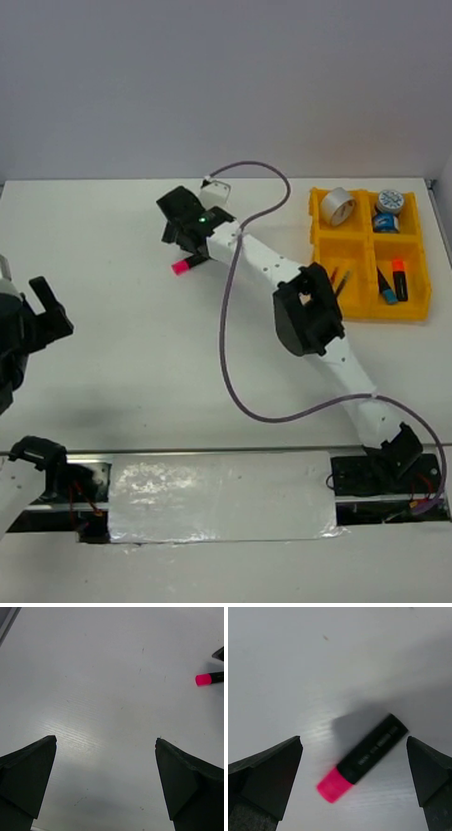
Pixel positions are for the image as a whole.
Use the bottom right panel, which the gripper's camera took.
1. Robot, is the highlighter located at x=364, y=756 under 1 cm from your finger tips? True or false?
false
